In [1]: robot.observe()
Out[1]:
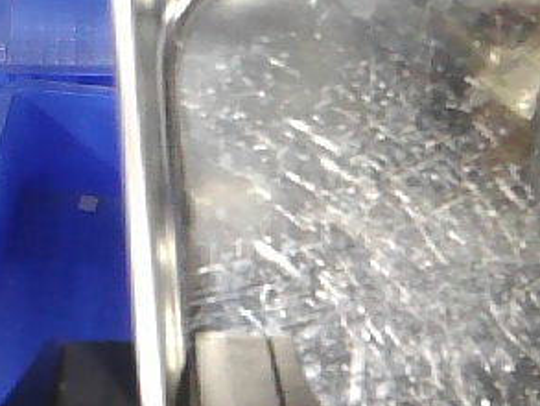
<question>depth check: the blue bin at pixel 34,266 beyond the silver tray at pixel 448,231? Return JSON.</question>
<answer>{"result": true}</answer>
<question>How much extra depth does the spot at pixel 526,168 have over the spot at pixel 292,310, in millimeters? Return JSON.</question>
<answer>{"result_mm": 33}</answer>
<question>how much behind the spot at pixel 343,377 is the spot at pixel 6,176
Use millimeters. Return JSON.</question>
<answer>{"result_mm": 607}</answer>
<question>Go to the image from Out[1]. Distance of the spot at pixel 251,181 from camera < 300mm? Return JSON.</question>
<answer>{"result": true}</answer>
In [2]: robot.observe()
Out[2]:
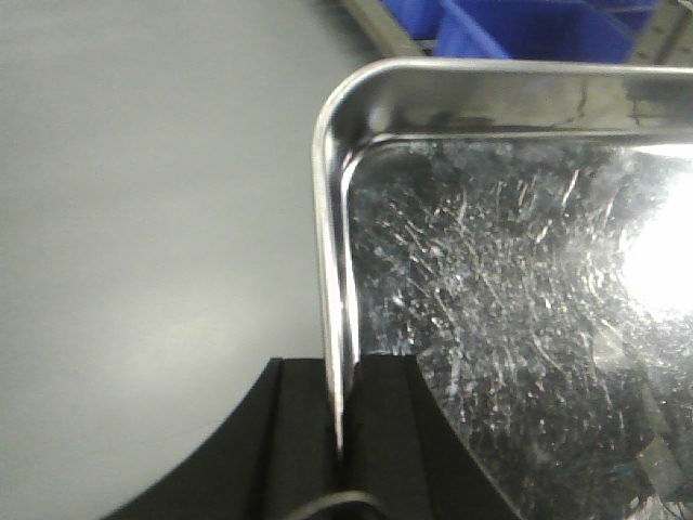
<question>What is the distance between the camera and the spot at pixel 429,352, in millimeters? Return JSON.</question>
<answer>{"result_mm": 153}</answer>
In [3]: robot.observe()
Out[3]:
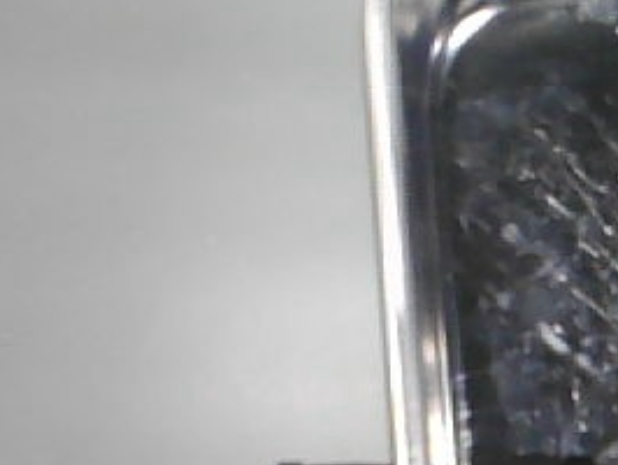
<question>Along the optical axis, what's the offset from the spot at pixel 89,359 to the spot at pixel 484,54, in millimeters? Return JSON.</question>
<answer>{"result_mm": -936}</answer>
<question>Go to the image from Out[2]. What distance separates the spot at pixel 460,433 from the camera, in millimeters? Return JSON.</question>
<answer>{"result_mm": 170}</answer>
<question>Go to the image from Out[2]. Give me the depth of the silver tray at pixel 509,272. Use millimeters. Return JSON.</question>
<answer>{"result_mm": 161}</answer>
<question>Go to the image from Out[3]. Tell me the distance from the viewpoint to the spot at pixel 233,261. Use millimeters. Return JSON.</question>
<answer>{"result_mm": 1158}</answer>
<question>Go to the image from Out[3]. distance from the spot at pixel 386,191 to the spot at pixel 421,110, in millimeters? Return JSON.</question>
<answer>{"result_mm": 34}</answer>
